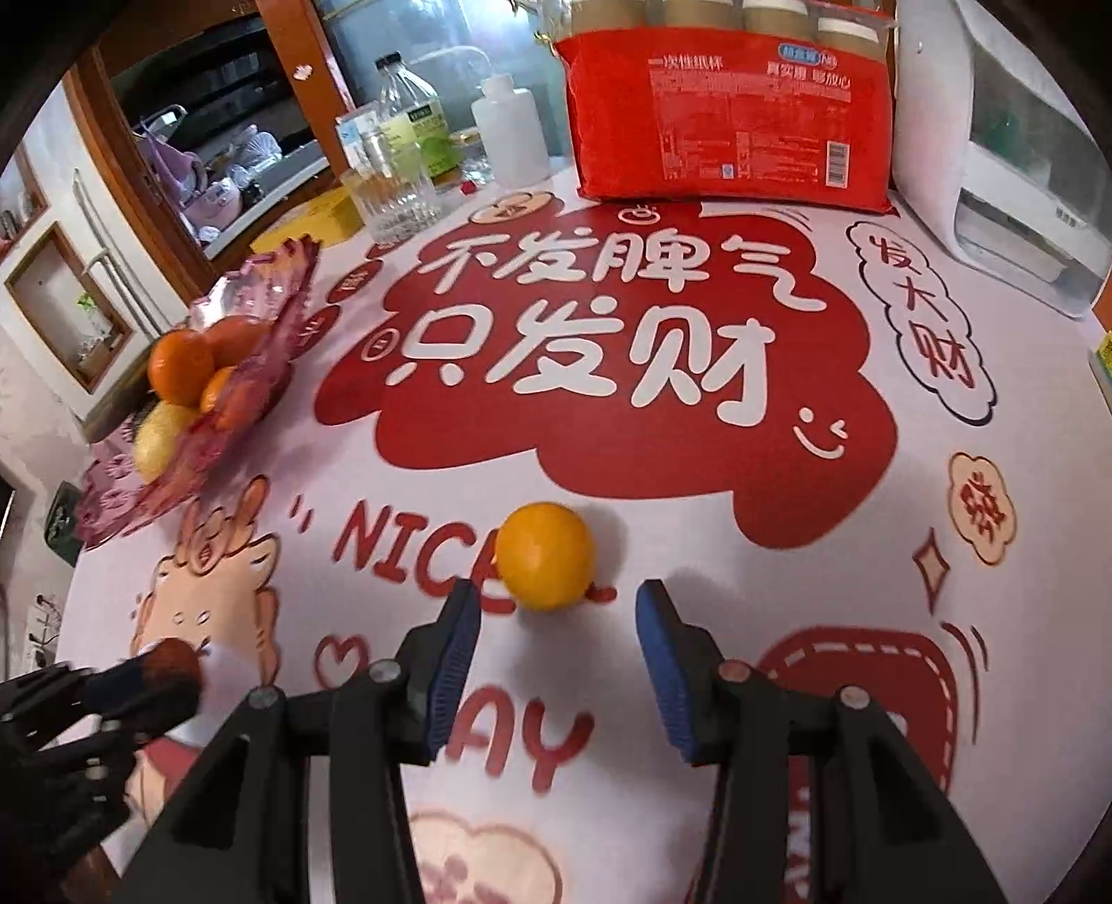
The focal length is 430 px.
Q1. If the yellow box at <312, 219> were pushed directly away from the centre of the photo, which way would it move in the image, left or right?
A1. Left

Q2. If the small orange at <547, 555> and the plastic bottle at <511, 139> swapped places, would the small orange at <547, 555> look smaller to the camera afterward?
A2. Yes

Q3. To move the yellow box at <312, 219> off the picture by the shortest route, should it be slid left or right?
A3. Left

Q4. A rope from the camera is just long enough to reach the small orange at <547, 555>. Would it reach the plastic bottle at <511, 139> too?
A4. No

